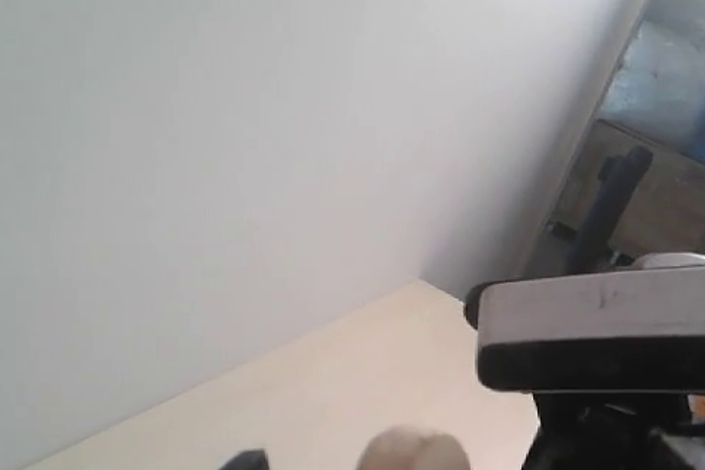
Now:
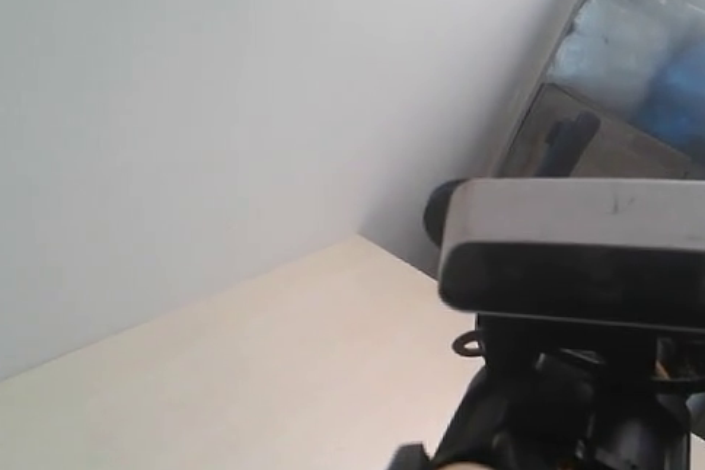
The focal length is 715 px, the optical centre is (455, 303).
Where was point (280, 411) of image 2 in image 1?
[355, 453]
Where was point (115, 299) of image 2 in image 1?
[202, 350]
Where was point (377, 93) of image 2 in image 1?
[436, 145]
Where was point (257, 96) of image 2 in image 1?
[327, 157]
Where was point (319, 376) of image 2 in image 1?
[390, 418]
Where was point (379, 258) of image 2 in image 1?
[441, 300]
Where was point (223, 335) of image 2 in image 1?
[299, 381]
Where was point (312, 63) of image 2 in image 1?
[376, 122]
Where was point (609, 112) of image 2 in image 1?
[662, 145]
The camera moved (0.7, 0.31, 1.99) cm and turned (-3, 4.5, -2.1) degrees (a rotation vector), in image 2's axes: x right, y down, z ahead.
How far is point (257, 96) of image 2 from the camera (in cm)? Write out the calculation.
Match in image 1: (327, 157)
Lens distortion: small
Without the rotation = (327, 157) rotated by (3, -4.5, 2.1) degrees = (272, 109)
Parallax in x = 272 - 257 = 15 px
Pixels from centre = 272 - 455 = -183 px
Depth = (focal length * move right - pixels from centre * move ahead) / parallax = (715 * 0.7 - (-183) * 1.99) / 15 = (500.5 - (-364.17)) / 15 = 864.67 / 15 = 57.6 cm
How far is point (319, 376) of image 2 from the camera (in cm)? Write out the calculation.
Match in image 1: (390, 418)
Lens distortion: small
Without the rotation = (390, 418) rotated by (3, -4.5, 2.1) degrees = (330, 377)
Parallax in x = 330 - 319 = 11 px
Pixels from centre = 330 - 455 = -125 px
Depth = (focal length * move right - pixels from centre * move ahead) / parallax = (715 * 0.7 - (-125) * 1.99) / 11 = (500.5 - (-248.75)) / 11 = 749.25 / 11 = 68.1 cm
